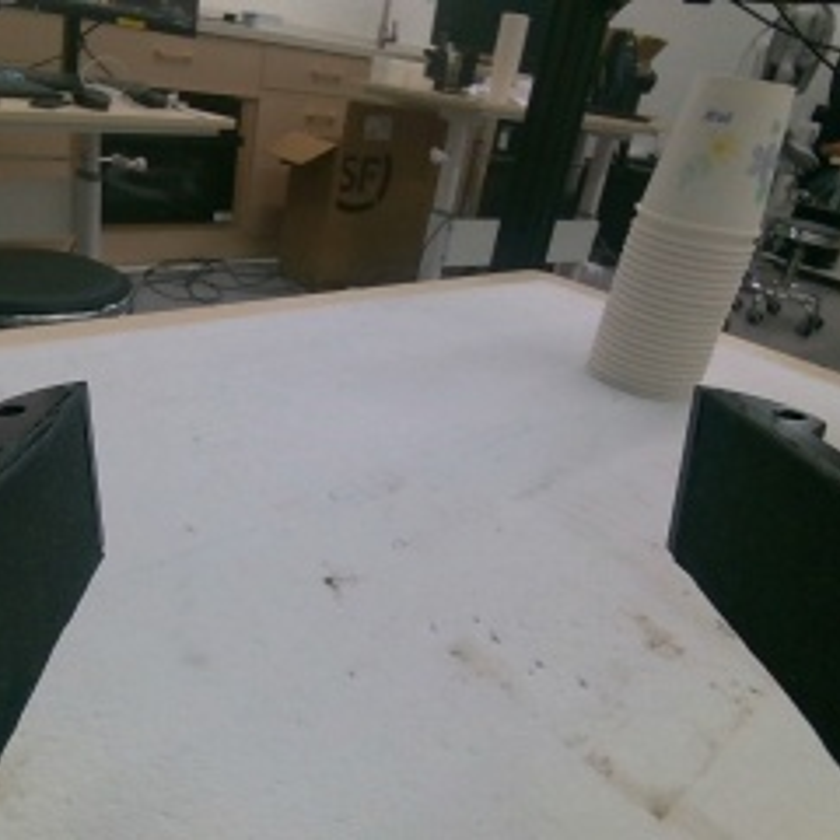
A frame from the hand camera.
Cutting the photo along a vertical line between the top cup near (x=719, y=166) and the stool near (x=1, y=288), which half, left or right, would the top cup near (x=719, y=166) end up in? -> Right
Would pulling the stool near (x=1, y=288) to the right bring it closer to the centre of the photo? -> Yes
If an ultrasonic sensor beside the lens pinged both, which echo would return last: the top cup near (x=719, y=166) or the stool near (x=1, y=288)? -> The stool
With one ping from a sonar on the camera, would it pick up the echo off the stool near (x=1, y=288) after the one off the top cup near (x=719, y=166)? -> Yes
